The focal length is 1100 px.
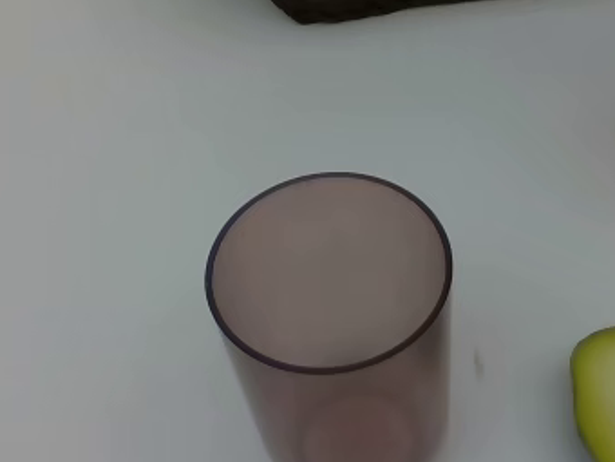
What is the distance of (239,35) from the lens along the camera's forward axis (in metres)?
0.527

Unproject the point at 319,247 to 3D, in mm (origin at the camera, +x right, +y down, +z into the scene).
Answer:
(4, 5, 363)

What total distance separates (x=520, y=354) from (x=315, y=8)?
0.199 meters

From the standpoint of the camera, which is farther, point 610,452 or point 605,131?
point 605,131

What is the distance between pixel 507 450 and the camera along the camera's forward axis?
1.263 feet

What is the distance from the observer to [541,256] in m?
0.433

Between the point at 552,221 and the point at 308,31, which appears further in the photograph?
the point at 308,31

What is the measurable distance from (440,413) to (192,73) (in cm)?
22.4

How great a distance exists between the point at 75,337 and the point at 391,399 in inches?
6.32

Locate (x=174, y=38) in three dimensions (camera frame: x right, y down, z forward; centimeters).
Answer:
(-6.3, -9.1, 53.1)

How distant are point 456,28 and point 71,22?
7.28 inches

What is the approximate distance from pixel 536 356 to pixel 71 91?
24.8 cm

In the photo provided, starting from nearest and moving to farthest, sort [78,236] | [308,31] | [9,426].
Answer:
1. [9,426]
2. [78,236]
3. [308,31]

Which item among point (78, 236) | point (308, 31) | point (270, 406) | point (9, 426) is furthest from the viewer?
point (308, 31)

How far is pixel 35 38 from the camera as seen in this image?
0.540 meters

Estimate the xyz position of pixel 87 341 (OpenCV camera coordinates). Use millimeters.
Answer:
(-85, 43, 433)

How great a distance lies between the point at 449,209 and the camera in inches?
17.82

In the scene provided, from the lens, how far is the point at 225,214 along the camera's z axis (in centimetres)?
46.3

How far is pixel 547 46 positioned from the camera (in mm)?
503

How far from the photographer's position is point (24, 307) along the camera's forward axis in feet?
1.461

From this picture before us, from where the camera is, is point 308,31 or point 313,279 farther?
point 308,31

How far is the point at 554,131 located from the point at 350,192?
160 millimetres

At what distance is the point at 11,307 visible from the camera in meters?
0.446
